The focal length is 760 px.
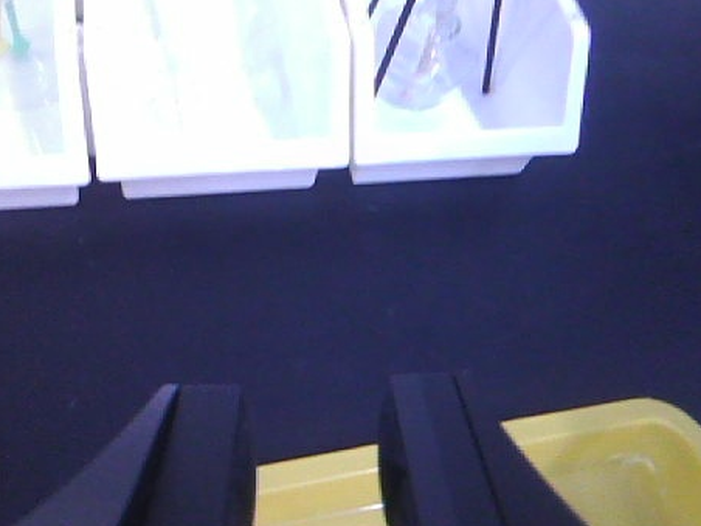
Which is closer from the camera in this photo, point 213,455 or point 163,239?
point 213,455

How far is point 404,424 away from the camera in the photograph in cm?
10.2

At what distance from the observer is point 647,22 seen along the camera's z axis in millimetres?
699

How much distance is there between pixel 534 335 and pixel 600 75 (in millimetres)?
267

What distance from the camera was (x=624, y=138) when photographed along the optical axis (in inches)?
24.35

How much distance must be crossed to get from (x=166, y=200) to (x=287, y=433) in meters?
0.179

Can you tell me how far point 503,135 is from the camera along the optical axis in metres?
0.506

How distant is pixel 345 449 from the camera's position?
0.449m

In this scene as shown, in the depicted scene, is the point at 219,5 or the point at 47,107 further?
the point at 219,5

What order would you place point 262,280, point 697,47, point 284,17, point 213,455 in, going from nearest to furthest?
point 213,455 < point 262,280 < point 284,17 < point 697,47

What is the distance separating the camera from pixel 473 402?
10.8 centimetres

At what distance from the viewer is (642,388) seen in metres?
0.504

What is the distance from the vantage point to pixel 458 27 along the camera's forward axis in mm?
556

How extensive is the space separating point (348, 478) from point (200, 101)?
0.967ft

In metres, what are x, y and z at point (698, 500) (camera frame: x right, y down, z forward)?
(0.196, 0.134, 0.451)

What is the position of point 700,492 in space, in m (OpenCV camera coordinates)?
(0.197, 0.129, 0.450)

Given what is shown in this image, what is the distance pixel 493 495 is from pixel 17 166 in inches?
15.92

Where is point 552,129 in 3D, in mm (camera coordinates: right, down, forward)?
(134, -89, 515)

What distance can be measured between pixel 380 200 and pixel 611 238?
6.70 inches

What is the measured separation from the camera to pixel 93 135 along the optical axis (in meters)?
0.438

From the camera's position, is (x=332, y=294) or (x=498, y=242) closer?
(x=332, y=294)

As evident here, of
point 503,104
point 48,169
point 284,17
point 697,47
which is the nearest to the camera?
point 48,169
